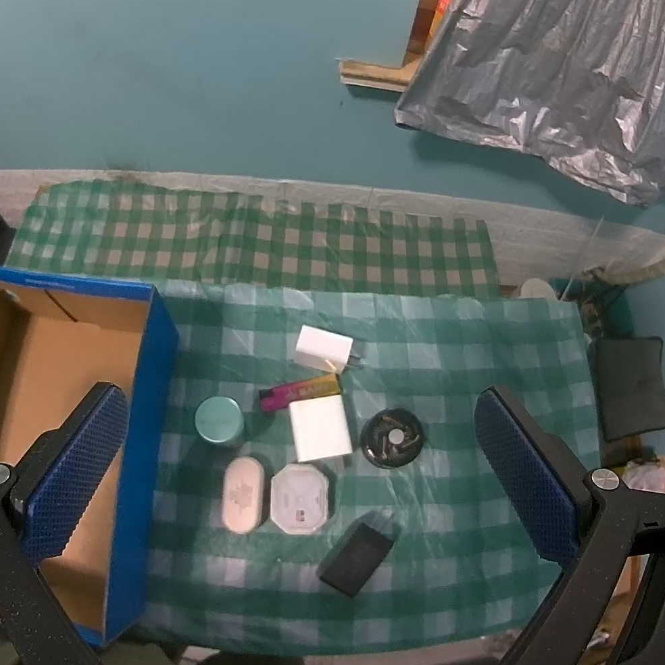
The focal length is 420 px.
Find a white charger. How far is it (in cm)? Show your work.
Location: (322, 346)
Edge pixels: (296, 343), (349, 358)
Size in the image = √((349 - 296)² + (358 - 343)²) = 55 px
Physical size ≈ 5.2 cm
Distance = focal length · physical size / size in the image = 420 · 5.2 / 55 = 39.7 cm
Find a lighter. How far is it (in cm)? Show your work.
Location: (302, 396)
Edge pixels: (259, 403), (338, 382)
Size in the image = √((338 - 259)² + (403 - 382)²) = 82 px
Physical size ≈ 8.2 cm
Distance = focal length · physical size / size in the image = 420 · 8.2 / 82 = 42.0 cm
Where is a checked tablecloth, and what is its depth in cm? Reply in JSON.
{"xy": [455, 511], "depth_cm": 34.9}
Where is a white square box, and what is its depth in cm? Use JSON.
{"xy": [319, 428], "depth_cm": 36.5}
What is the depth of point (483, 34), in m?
0.510
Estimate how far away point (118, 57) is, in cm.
64.0
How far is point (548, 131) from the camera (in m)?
0.642
